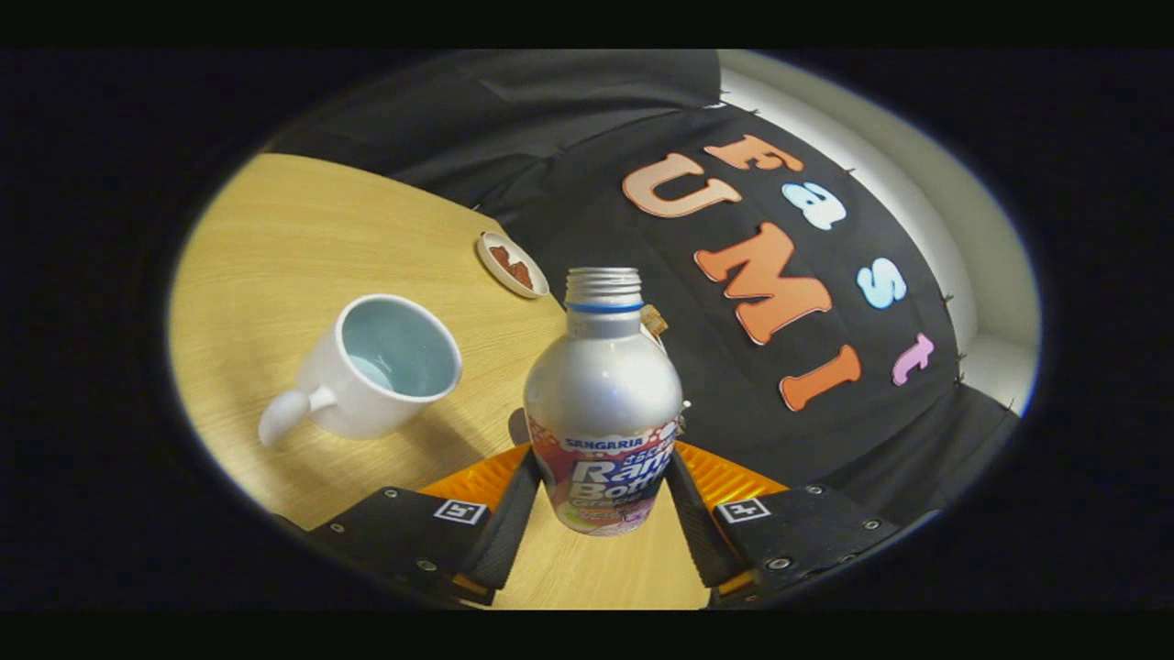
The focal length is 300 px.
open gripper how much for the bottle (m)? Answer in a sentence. I'd estimate 0.06 metres.
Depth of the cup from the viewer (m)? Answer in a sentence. Its depth is about 0.18 metres.
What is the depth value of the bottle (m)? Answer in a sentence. The camera is 0.10 metres from the bottle.
